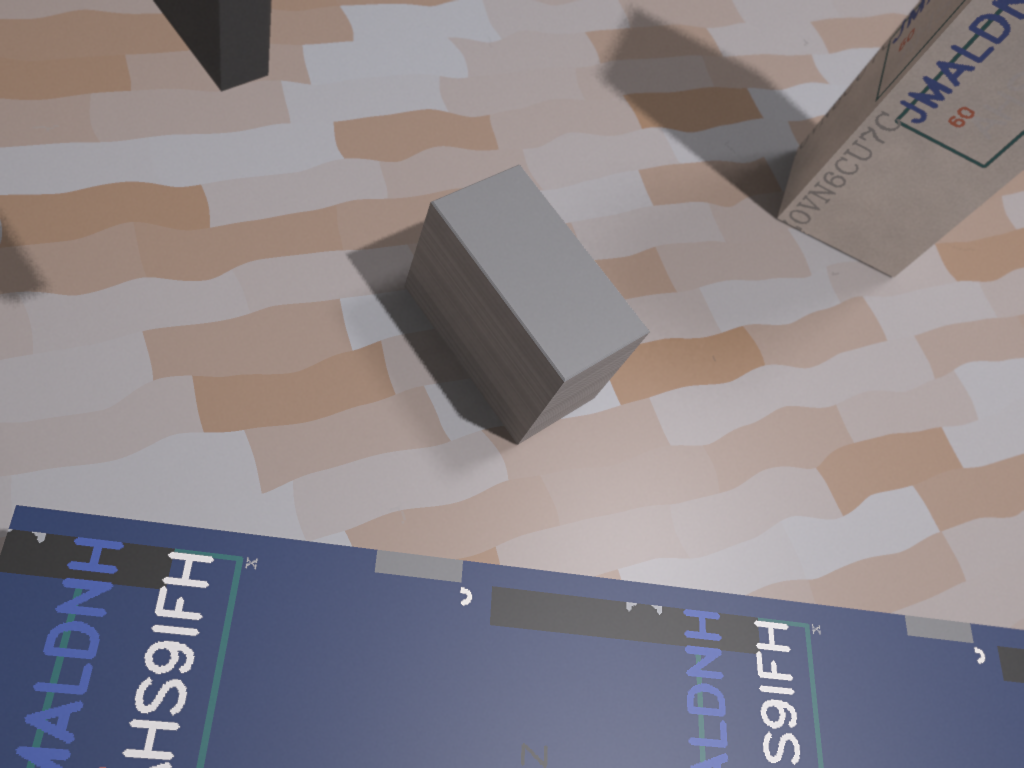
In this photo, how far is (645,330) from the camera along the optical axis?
0.723 ft

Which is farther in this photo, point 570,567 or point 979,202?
point 979,202

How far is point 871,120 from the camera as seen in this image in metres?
0.263

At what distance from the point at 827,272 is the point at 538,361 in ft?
0.455

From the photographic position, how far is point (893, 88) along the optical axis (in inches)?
9.93

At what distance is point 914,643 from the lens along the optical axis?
213 millimetres

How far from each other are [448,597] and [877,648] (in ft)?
0.340

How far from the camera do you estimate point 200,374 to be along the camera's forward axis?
0.747ft

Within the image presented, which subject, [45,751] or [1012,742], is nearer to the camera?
[45,751]

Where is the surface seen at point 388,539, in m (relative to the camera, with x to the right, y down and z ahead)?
(-0.031, 0.039, 0.222)

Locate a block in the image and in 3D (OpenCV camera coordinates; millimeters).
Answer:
(520,301), at (2, -20, 214)

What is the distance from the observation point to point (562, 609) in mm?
193

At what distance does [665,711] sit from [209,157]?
0.192m

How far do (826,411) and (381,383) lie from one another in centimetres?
13.8

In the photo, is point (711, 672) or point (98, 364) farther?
point (98, 364)

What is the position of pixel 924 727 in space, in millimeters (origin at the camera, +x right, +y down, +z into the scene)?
(95, 79, 205)

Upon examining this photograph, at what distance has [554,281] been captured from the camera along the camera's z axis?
0.219 meters

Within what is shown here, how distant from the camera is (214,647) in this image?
0.563 feet
